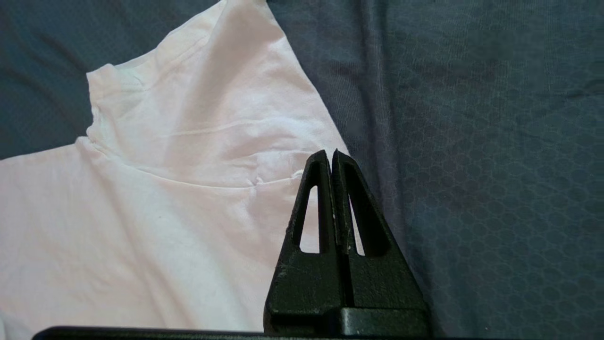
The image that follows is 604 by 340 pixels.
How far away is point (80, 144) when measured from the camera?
0.281 metres

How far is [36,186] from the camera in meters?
0.331

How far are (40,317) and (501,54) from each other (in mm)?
465

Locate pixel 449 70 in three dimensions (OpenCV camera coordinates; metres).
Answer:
(0.086, -0.059, 0.177)

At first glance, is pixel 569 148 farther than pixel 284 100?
No

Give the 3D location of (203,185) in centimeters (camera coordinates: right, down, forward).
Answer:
(-7.6, 1.1, 22.9)

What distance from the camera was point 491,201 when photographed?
0.164m

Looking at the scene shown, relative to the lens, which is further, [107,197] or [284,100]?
[107,197]

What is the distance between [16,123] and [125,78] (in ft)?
0.669

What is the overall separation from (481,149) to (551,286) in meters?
0.075

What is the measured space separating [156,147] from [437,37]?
22.2 cm

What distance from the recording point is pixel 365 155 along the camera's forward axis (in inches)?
7.23

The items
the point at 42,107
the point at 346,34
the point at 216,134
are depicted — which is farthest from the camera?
the point at 42,107

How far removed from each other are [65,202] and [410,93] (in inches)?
13.40

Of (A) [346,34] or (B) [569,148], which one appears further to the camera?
(A) [346,34]

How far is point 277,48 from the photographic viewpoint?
215 mm

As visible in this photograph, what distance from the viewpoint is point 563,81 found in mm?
156

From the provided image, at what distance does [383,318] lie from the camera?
67 mm

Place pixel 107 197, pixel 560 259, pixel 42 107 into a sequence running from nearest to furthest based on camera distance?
pixel 560 259
pixel 107 197
pixel 42 107

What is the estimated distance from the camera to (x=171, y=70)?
25.8 centimetres

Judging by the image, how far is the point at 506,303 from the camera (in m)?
0.155

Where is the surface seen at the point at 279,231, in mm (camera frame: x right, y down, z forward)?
(-16, 38, 193)

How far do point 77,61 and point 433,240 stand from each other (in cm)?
37.5
